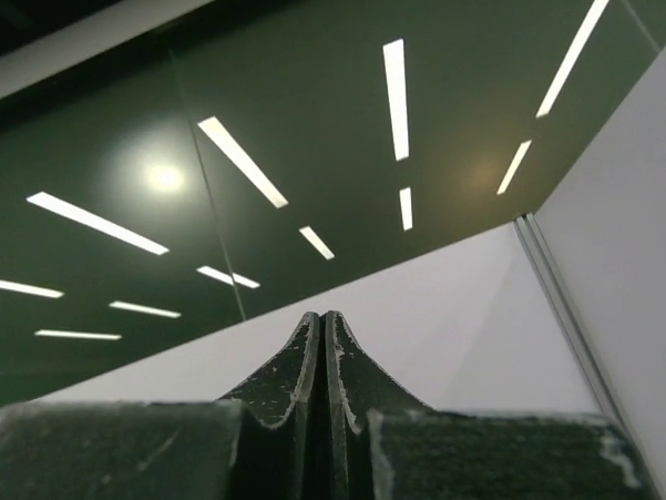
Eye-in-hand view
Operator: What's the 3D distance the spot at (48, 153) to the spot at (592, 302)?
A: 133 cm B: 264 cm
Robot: A
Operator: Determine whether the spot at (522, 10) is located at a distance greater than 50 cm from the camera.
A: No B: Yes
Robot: B
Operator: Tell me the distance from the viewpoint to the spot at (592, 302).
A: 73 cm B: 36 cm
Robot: A
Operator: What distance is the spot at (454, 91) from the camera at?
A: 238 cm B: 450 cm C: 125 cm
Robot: C
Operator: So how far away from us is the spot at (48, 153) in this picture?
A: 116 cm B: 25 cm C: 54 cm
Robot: A
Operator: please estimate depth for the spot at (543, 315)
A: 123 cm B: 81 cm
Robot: B
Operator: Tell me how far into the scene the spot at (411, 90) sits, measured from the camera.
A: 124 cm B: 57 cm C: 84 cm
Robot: A
